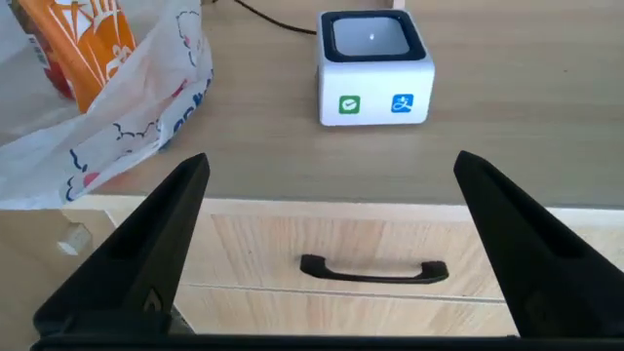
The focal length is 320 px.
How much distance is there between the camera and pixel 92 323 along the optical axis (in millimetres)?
59

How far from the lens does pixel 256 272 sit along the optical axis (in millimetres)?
307

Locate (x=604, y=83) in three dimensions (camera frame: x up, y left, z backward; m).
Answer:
(0.092, -0.282, -0.308)

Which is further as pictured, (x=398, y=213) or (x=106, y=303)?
(x=398, y=213)

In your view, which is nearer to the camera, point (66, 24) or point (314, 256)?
point (66, 24)

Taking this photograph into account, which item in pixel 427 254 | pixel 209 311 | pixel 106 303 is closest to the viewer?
pixel 106 303

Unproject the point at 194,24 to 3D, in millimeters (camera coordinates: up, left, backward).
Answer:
(145, 111, -299)

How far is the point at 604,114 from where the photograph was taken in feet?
0.909

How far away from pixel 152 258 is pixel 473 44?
15.69 inches

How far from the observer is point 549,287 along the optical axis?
76mm

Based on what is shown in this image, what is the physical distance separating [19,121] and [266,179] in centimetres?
23.3

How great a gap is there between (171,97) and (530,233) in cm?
24.6

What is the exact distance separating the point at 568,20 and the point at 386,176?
37.2 centimetres

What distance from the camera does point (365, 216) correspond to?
0.740ft

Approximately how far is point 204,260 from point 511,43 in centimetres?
40.4

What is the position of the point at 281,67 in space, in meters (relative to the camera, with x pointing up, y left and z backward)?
(0.116, 0.032, -0.336)

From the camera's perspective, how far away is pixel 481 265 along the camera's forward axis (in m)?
0.285

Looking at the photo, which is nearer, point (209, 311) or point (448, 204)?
point (448, 204)

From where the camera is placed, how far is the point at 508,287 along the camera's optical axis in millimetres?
91

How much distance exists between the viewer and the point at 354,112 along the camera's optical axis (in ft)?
0.843

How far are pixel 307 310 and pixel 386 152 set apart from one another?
0.726 feet

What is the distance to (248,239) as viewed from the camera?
0.263m

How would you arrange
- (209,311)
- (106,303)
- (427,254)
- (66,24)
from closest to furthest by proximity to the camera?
1. (106,303)
2. (66,24)
3. (427,254)
4. (209,311)
